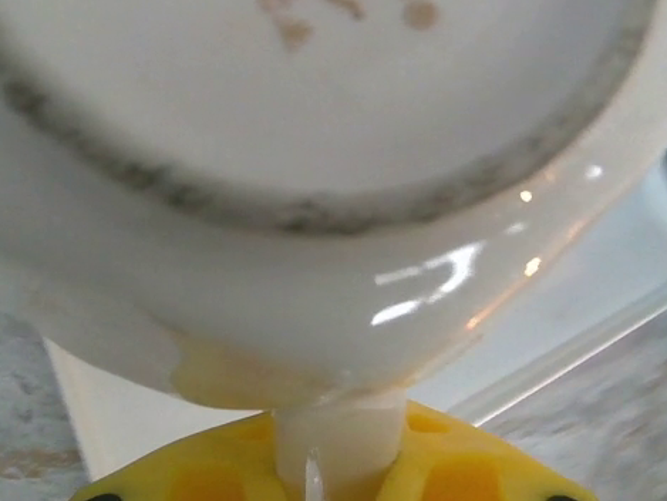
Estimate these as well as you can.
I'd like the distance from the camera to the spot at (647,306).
36 centimetres
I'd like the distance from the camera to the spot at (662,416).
35 centimetres
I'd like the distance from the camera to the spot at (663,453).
35 centimetres
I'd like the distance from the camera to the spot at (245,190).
5 centimetres
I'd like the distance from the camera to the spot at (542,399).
31 centimetres
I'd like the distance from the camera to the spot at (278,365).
6 centimetres
